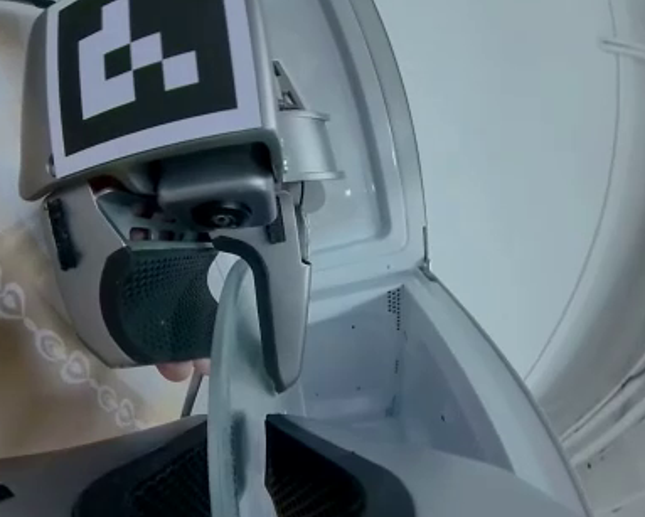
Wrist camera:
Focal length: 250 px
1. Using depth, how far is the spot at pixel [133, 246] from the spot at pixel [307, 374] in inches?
12.7 inches
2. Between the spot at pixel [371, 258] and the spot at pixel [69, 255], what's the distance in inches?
9.7 inches
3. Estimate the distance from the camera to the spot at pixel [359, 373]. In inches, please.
13.6 inches
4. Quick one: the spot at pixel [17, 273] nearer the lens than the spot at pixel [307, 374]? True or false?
true
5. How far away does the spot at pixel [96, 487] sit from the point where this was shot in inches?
0.9 inches
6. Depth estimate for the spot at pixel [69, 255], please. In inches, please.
2.4 inches
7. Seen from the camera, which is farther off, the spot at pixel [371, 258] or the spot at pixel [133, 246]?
the spot at pixel [371, 258]
